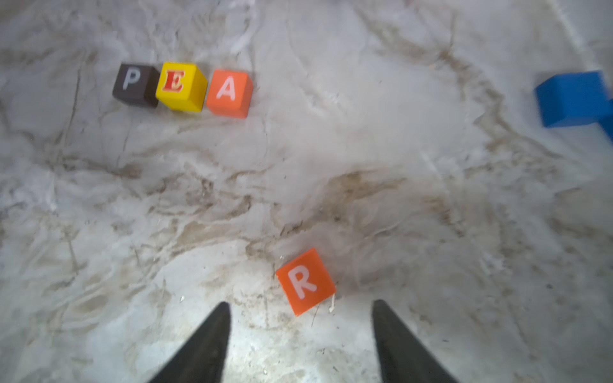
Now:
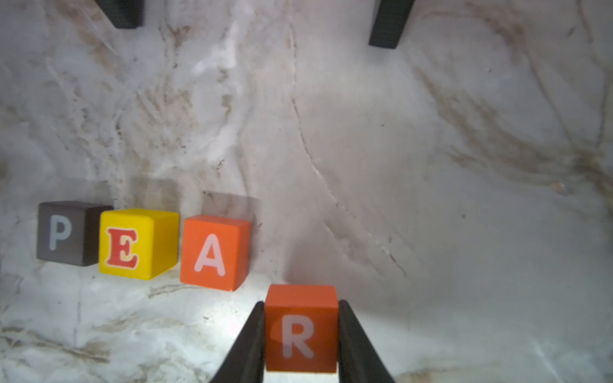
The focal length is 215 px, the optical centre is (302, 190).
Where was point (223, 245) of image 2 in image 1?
[236, 83]
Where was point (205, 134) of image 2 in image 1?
[231, 38]
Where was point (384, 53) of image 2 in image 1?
[339, 0]
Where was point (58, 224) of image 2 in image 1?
[132, 74]
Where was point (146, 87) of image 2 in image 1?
[199, 13]
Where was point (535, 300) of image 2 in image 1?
[421, 127]
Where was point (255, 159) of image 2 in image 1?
[260, 51]
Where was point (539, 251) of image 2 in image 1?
[422, 100]
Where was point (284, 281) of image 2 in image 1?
[271, 120]
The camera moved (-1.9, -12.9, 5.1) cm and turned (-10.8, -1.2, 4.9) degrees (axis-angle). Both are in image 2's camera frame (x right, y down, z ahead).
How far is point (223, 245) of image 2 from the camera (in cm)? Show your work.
Same point in image 1: (236, 83)
Lens distortion: small, but non-square pixels can throw off triangulation
Depth by eye ≈ 10.2 cm
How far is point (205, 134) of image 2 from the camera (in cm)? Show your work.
Same point in image 1: (231, 38)
Lens distortion: small, but non-square pixels can throw off triangulation
Depth by eye ≈ 11.9 cm
